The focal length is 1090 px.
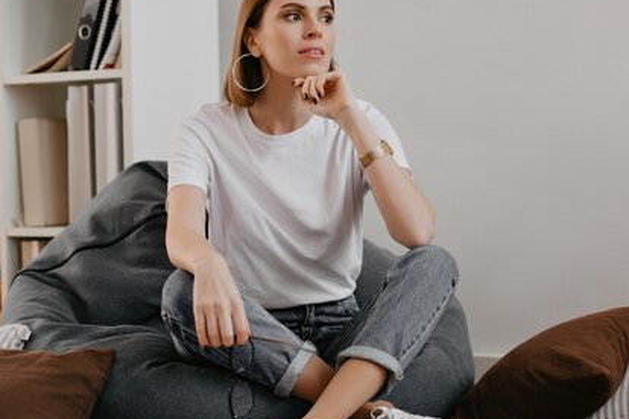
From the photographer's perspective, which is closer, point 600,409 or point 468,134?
point 600,409

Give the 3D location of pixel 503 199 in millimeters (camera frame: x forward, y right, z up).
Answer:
(3026, 527, 28)

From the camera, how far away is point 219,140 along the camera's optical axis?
86.9 inches

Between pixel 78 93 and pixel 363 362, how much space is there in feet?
5.00

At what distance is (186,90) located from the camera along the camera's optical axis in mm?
3159

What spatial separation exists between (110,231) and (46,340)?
0.42 metres

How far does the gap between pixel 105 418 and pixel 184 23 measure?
1436 mm

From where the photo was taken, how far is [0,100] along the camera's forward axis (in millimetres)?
3217

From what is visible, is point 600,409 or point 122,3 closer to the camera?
point 600,409

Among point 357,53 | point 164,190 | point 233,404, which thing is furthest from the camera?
point 357,53

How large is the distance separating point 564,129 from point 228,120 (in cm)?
112

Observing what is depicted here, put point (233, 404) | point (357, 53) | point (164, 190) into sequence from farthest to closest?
point (357, 53) > point (164, 190) > point (233, 404)

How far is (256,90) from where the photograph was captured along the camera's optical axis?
7.42ft

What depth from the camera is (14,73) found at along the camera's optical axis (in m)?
3.26

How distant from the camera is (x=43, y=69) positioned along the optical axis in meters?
3.24

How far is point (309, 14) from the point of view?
2.19 metres

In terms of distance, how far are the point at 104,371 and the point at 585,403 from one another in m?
0.92

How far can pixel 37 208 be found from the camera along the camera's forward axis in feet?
10.5

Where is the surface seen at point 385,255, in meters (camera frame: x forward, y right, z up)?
(2.66, 0.17, -0.11)

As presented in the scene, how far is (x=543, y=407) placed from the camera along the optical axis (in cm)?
208

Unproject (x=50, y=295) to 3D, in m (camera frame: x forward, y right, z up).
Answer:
(2.53, -0.60, -0.20)

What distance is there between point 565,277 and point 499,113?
49 centimetres

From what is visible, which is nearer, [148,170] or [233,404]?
[233,404]
